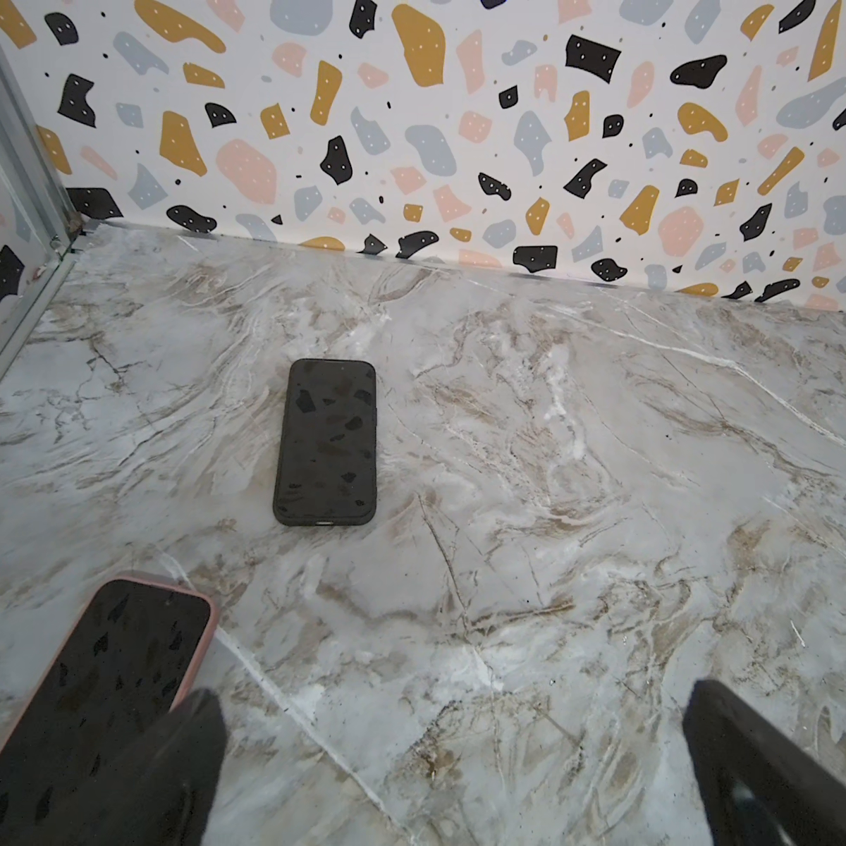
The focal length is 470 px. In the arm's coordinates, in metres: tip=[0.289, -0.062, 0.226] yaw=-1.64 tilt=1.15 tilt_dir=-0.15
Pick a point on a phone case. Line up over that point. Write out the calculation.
Phone case: pixel (97, 732)
Spot straight below the gripper: (380, 810)
Error right in the image: about -0.151 m
Error up in the image: about 0.031 m
Image right, in the arm's axes = (cos(yaw), sin(yaw)) = (cos(-1.64), sin(-1.64)) = (-0.069, -0.998)
Image up, in the arm's axes = (-sin(yaw), cos(yaw)) = (0.998, -0.069)
Move = error right * image right + error up * image up = -0.151 * (-0.069, -0.998) + 0.031 * (0.998, -0.069) = (0.041, 0.149) m
New position = tip + move = (0.289, -0.062) + (0.041, 0.149) = (0.330, 0.087) m
Distance to move = sqrt(0.041^2 + 0.149^2) = 0.155 m
Already lined up (within 0.02 m)? 0.155 >= 0.02, so no
